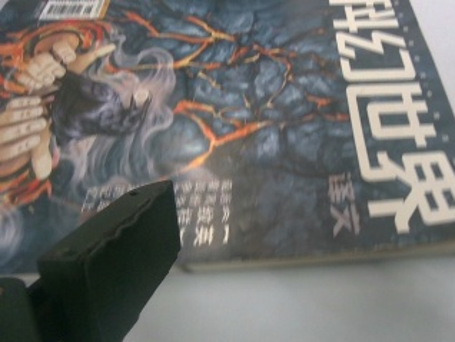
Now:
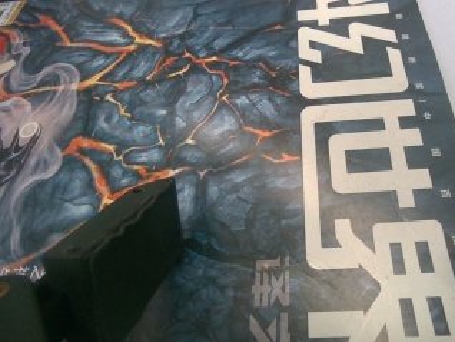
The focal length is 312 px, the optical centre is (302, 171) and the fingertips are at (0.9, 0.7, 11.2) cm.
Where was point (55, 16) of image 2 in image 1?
[140, 13]
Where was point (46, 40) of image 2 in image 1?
[137, 31]
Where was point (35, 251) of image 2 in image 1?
[166, 174]
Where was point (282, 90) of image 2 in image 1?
[330, 74]
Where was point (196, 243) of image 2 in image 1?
[285, 168]
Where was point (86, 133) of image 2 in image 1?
[188, 98]
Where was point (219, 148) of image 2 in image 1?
[291, 110]
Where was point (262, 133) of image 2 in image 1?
[320, 101]
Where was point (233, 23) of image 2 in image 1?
[287, 26]
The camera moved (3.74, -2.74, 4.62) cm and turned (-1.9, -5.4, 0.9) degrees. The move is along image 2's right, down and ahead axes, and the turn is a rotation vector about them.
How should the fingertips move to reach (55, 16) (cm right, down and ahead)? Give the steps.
Same point in image 1: (140, 13)
Lens distortion: small
Corrected for the turn = (140, 13) rotated by (1.9, 5.4, -0.9) degrees = (171, 9)
Disparity in x = 171 - 55 = 116 px
Pixels from centre = 171 - 302 = -131 px
Depth = (focal length × move right - pixels from centre × move ahead) / disparity = (312 × 3.74 - (-131) × 4.62) / 116 = (1166.88 - (-605.22)) / 116 = 1772.1 / 116 = 15.3 cm
Right of the camera ≈ -12.3 cm
Down from the camera ≈ -7.7 cm
Offset = (right, down, depth) - fingertips = (-12.3, -7.7, 15.3) - (0.9, 0.7, 11.2) = (-13.2, -8.4, 4.1) cm
Would the fingertips close on that exact spot? no
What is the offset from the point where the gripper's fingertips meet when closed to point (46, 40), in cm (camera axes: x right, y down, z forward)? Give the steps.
Same point in image 1: (137, 31)
Lens distortion: small
Corrected for the turn = (137, 31) rotated by (1.9, 5.4, -0.9) degrees = (169, 27)
Disparity in x = 169 - 46 = 123 px
Pixels from centre = 169 - 302 = -133 px
Depth = (focal length × move right - pixels from centre × move ahead) / disparity = (312 × 3.74 - (-133) × 4.62) / 123 = (1166.88 - (-614.46)) / 123 = 1781.34 / 123 = 14.5 cm
Right of the camera = (x - centre x) × depth / focal length = (46 - 302) × 14.5 / 312 = -11.9 cm
Down from the camera = (y - centre y) × depth / focal length = (40 - 171) × 14.5 / 312 = -6.1 cm
Offset = (right, down, depth) - fingertips = (-11.9, -6.1, 14.5) - (0.9, 0.7, 11.2) = (-12.8, -6.8, 3.3) cm
Would the fingertips close on that exact spot? no
